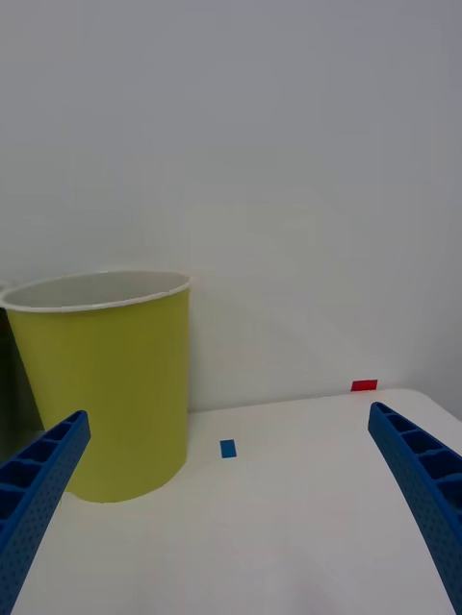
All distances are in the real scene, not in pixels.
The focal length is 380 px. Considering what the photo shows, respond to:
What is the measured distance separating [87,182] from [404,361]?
0.556m

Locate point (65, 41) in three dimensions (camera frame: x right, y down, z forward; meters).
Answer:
(-0.191, -0.312, 0.436)

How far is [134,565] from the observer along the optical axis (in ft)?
1.107

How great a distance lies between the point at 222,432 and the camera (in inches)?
20.92

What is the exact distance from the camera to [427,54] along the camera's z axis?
0.488 metres

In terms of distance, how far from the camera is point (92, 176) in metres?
0.480

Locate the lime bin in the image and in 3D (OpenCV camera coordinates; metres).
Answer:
(106,385), at (-0.119, 0.075, 0.364)

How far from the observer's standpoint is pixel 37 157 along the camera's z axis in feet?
1.531

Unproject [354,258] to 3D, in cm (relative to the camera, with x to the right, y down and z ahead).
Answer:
(18.6, -7.4, 56.0)

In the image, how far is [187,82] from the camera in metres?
0.463

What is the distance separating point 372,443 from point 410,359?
0.199 m

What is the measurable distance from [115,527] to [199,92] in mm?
507

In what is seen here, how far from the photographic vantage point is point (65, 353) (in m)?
0.346

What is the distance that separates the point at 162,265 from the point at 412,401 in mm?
438

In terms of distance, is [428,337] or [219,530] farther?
[428,337]

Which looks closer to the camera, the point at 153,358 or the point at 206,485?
the point at 153,358

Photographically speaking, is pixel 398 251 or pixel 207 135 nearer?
pixel 207 135

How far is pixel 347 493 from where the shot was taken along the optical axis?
41.0 centimetres
